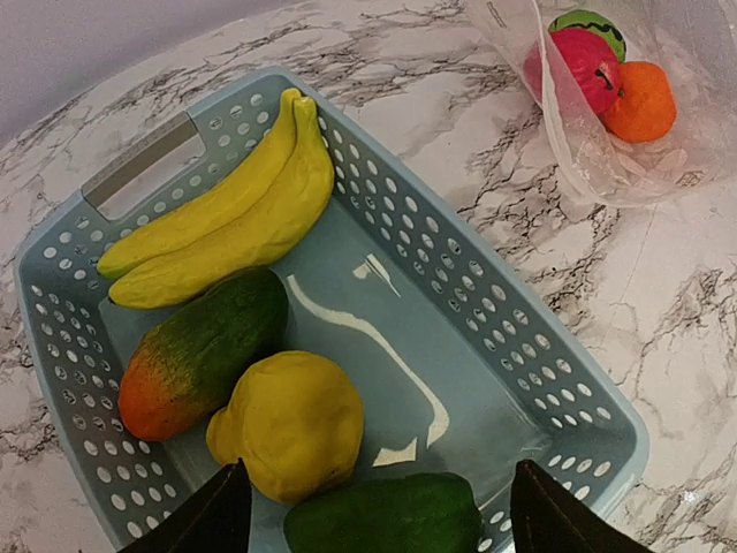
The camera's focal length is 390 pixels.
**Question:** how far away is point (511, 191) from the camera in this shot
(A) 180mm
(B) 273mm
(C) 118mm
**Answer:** B

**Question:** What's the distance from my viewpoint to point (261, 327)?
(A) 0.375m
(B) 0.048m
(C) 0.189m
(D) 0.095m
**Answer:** C

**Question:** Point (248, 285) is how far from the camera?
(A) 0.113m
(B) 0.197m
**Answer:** B

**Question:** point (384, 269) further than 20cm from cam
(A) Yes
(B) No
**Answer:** A

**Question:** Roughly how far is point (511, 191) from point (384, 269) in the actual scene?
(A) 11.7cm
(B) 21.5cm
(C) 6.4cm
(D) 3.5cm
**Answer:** A

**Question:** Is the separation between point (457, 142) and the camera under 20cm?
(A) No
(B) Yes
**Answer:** A

